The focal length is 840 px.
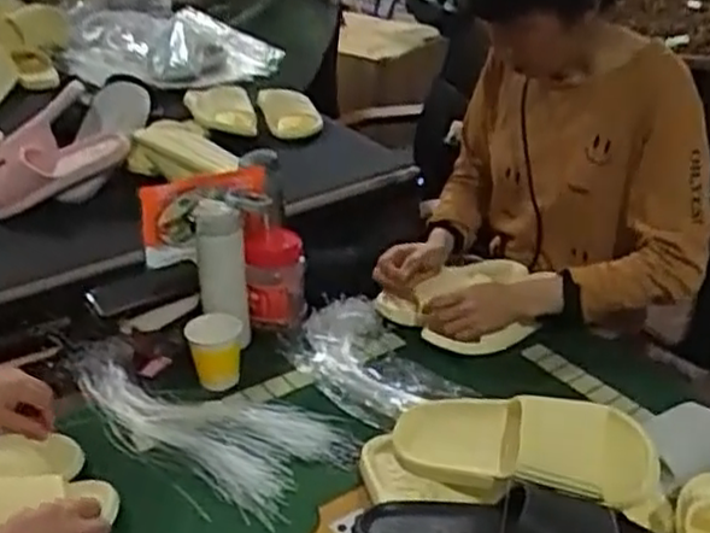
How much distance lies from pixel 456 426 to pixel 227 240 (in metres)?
0.40

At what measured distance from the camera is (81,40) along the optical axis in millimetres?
1740

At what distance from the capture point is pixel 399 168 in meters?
1.35

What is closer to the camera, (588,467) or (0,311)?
(588,467)

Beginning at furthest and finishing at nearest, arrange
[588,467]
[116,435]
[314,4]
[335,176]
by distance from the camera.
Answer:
[314,4], [335,176], [116,435], [588,467]

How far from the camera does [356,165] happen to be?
1.37 meters

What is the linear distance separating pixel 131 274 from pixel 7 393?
0.27m

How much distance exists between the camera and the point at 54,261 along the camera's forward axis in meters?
1.20

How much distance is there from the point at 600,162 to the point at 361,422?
17.76 inches

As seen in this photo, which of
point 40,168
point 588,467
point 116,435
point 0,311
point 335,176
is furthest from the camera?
point 335,176

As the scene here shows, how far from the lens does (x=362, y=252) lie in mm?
1240

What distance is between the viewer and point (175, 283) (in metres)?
1.14

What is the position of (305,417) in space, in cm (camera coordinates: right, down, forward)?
(-5.9, 18.1, 100.8)

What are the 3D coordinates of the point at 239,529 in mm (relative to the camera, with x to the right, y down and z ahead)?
(-121, 274, 876)

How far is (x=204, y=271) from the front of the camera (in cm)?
109.2

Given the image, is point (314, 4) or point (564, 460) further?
point (314, 4)

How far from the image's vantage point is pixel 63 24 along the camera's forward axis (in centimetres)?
175.6

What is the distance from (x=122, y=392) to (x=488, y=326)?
0.47 metres

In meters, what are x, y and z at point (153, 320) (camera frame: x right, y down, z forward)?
(-0.262, 0.070, 1.104)

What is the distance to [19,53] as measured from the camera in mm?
1736

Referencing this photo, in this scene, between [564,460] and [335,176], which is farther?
[335,176]

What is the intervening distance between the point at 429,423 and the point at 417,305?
0.34m

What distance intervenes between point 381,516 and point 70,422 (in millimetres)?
432
